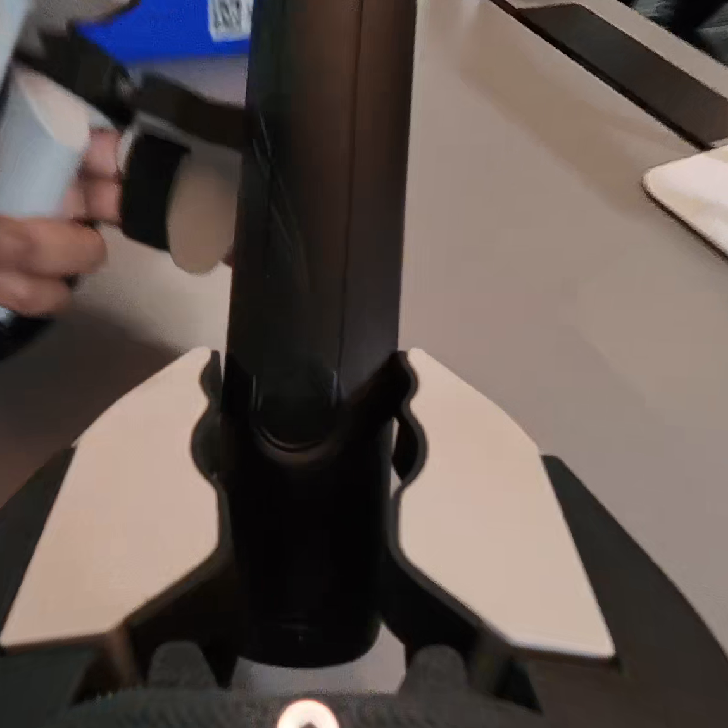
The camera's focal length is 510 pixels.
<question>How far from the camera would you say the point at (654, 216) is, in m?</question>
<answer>Approximately 0.396 meters</answer>
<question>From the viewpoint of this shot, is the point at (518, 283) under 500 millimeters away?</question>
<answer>Yes</answer>
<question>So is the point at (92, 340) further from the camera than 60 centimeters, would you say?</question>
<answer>No</answer>
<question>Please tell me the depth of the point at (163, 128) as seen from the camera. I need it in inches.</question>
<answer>Approximately 7.0 inches</answer>
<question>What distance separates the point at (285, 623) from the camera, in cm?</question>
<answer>Approximately 11.6 centimeters</answer>
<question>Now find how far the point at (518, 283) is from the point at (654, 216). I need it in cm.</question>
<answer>Approximately 14.7 centimeters</answer>
